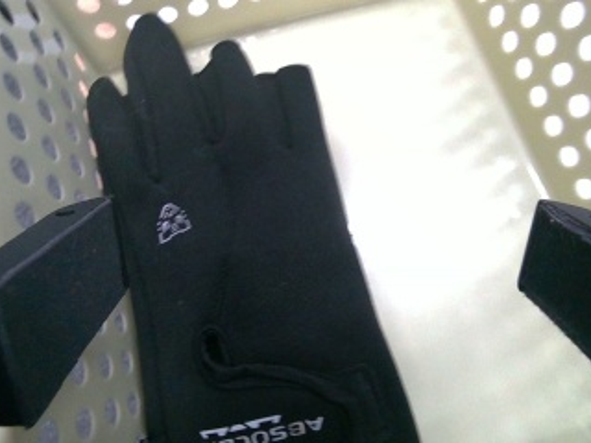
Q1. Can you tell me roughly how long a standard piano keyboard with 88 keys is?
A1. A standard 88-key piano keyboard is roughly 1.2 metres long.

Q2. Where along the depth axis is the black glove near column 259, row 259, counting from the camera? Answer in a sentence.
A2. From the lens, the black glove near column 259, row 259 is about 141 millimeters away.

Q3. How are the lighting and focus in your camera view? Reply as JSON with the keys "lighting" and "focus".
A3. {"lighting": "bright, with an overexposed patch on the right", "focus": "slightly soft"}

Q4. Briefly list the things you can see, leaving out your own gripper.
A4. A black glove and a pale basket with holes

Q5. Camera-wise, point column 420, row 178 or point column 499, row 397, which is closer? Answer in a sentence.
A5. In this photo, of point column 420, row 178 and point column 499, row 397, the one closer to the camera is point column 499, row 397.

Q6. Which is more close to camera, point column 431, row 135 or point column 455, row 349? Answer in a sentence.
A6. Between point column 431, row 135 and point column 455, row 349, the one more in the foreground is point column 455, row 349.

Q7. How much more remote from the camera is point column 551, row 161 than point column 180, row 268? Answer in a sentence.
A7. Relative to point column 180, row 268, point column 551, row 161 is further back by 34 millimeters.

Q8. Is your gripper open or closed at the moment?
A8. Open

